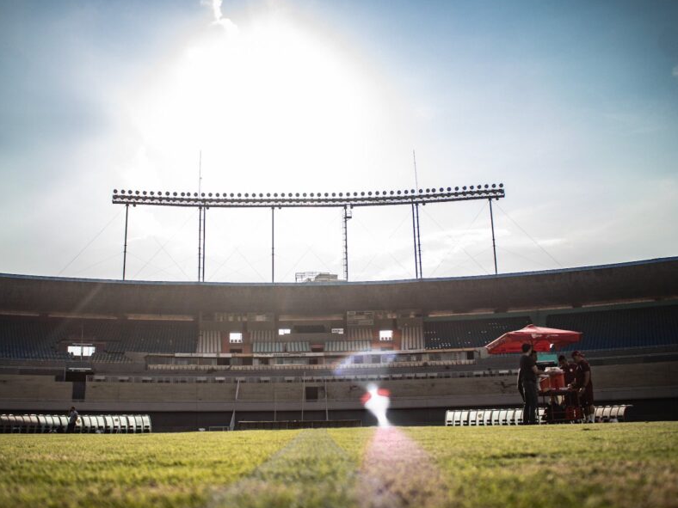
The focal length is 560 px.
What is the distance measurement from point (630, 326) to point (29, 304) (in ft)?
137

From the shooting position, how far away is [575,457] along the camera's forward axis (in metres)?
4.46

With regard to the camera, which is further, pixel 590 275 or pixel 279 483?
pixel 590 275

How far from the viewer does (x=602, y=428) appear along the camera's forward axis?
10.9 meters

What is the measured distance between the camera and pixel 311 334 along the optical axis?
4336cm

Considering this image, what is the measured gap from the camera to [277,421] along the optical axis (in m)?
31.0

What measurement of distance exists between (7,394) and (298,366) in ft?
55.2

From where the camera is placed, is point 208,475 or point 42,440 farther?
point 42,440

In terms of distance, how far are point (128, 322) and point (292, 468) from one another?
41.7m

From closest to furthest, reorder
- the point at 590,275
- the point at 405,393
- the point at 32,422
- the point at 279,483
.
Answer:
the point at 279,483
the point at 32,422
the point at 405,393
the point at 590,275

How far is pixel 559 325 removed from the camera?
1623 inches

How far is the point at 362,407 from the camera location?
3227 centimetres

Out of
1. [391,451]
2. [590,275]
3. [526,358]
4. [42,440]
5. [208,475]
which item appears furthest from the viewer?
[590,275]

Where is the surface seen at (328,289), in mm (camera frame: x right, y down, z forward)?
(-813, 2584, 41172)

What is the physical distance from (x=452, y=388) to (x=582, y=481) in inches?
1216

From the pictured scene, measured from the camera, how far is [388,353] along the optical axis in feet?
120

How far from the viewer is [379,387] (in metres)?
32.8

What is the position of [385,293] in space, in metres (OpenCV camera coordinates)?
(3.42, 2.92, 41.68)

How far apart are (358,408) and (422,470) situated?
29484 millimetres

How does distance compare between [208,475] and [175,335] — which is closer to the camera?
[208,475]

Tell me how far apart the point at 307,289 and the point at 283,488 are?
38266 mm

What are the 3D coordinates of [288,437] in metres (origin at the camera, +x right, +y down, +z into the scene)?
(-1.01, 3.69, 11.23)

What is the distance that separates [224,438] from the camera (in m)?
11.6
